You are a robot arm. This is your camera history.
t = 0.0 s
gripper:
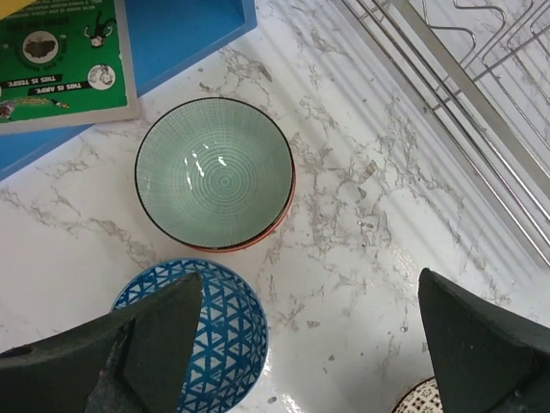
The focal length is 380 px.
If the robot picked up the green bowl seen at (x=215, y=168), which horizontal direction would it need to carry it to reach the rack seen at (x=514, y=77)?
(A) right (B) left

A

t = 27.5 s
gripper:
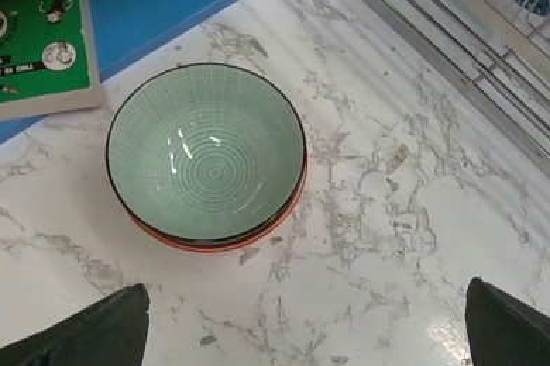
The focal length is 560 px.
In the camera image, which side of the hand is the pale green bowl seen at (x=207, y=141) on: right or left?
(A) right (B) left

B

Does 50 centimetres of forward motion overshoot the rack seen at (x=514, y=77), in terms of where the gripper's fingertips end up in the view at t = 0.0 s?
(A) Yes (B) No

A

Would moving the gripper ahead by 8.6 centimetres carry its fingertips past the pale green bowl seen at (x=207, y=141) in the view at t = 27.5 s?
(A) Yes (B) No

B

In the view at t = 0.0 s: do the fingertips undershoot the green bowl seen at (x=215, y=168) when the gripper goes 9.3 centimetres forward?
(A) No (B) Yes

B

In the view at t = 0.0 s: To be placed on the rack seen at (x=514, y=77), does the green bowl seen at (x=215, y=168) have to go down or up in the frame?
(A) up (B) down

A

